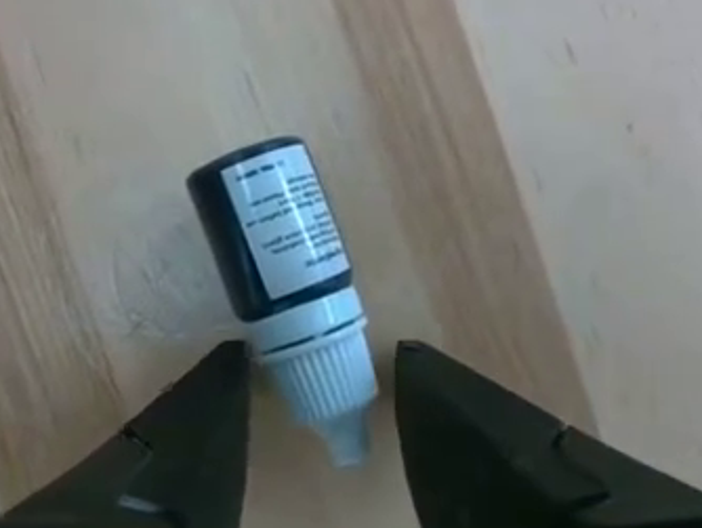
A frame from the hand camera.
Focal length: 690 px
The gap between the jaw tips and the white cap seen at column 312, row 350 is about 1.5 cm.
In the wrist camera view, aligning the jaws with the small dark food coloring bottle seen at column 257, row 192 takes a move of 1.2 cm to the left and 3.1 cm up.
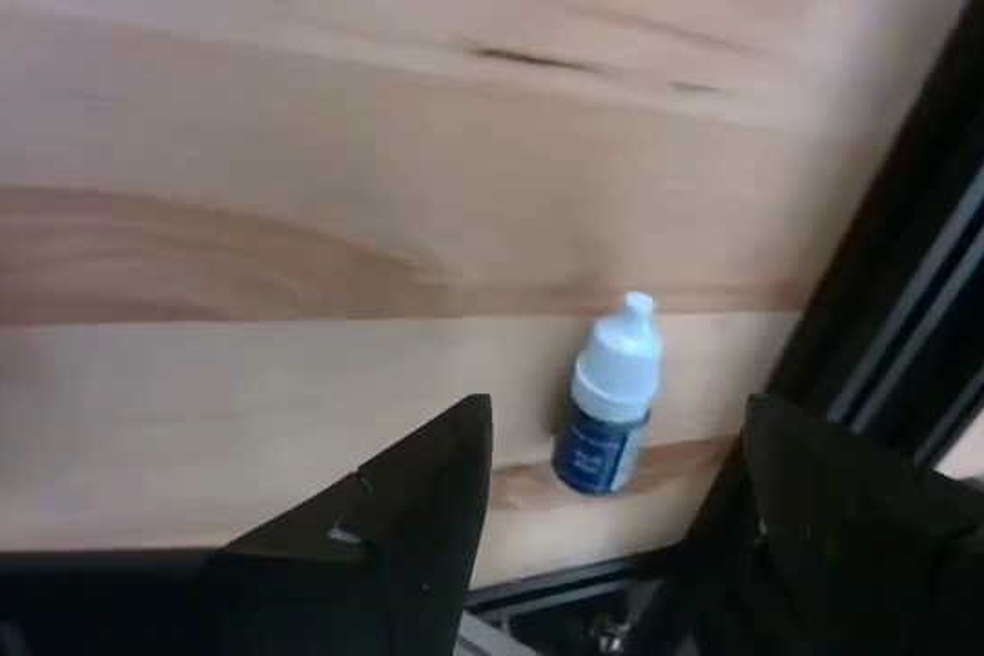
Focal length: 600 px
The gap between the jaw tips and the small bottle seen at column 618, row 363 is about 1.6 cm.
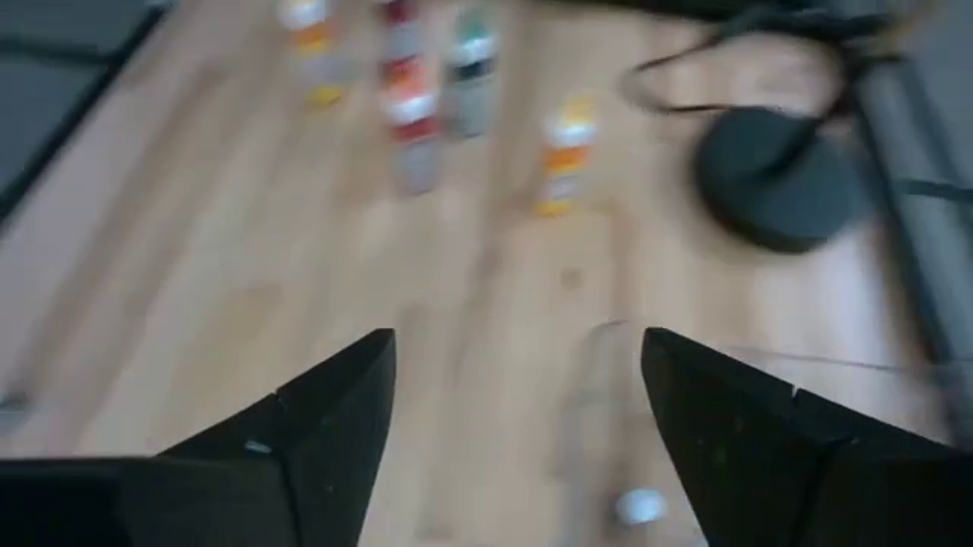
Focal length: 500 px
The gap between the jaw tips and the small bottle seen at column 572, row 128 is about 26.6 cm.
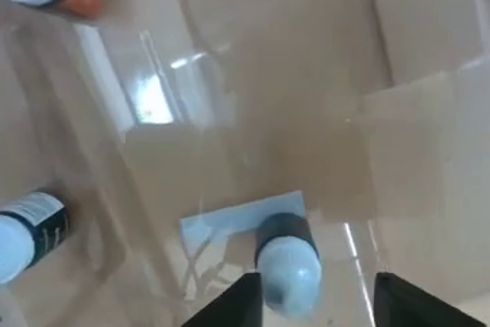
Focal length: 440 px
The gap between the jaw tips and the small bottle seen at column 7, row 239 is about 8.3 cm.
